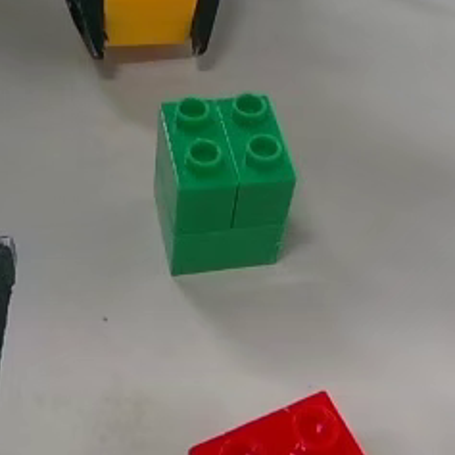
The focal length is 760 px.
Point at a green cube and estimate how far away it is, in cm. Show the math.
Pixel: (260, 148)
Endpoints: (250, 92), (267, 225)
Size in the image = sqrt((267 - 250)^2 + (225 - 92)^2) = 134 px
True size: about 3.3 cm
Depth = focal length * true size / size in the image = 760 * 3.3 / 134 = 18.7 cm
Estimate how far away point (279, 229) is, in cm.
19.1
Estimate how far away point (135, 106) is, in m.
0.23
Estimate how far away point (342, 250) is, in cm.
20.6
